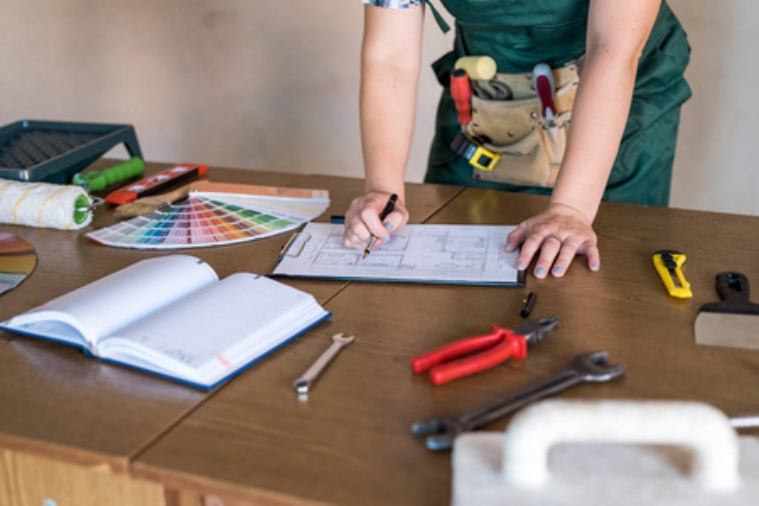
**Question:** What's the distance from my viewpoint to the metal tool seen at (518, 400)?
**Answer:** It's 1.62m away.

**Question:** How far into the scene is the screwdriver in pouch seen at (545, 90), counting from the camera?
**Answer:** Its depth is about 2.31m.

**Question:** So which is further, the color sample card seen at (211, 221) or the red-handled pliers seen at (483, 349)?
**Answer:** The color sample card is farther.

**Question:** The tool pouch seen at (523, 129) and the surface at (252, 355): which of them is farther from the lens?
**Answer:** It would be the tool pouch seen at (523, 129).

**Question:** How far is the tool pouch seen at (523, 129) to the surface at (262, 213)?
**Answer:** About 0.50m.

